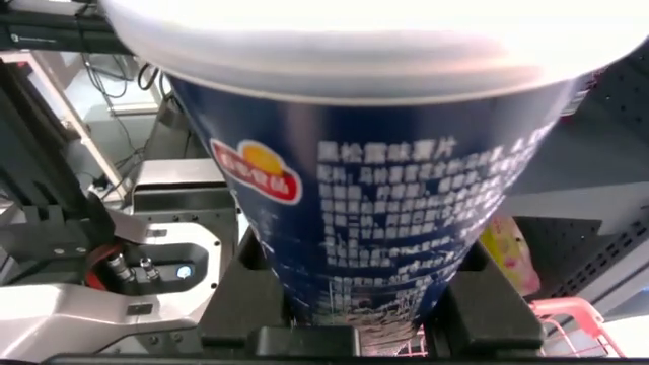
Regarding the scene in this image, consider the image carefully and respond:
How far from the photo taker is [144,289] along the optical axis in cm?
38.4

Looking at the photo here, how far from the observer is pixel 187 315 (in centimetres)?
36.1

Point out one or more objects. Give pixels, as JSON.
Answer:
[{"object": "navy can", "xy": [384, 203]}]

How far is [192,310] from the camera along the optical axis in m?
0.36
